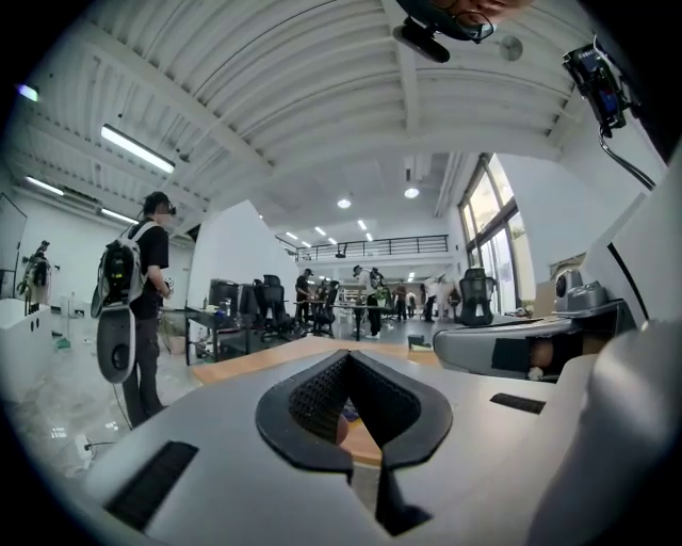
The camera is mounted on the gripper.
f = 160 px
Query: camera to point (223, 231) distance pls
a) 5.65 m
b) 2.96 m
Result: b)
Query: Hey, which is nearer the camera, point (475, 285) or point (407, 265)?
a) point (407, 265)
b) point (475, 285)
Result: b)
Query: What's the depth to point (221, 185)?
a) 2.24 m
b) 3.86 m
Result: a)
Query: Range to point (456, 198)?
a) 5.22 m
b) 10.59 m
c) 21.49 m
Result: a)
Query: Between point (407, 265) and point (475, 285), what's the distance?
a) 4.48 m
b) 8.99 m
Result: a)
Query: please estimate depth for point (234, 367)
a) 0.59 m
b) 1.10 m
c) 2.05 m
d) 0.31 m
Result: a)
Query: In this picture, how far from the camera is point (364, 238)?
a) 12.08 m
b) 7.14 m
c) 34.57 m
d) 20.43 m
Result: b)
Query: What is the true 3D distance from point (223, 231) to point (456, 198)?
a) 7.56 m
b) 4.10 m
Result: a)
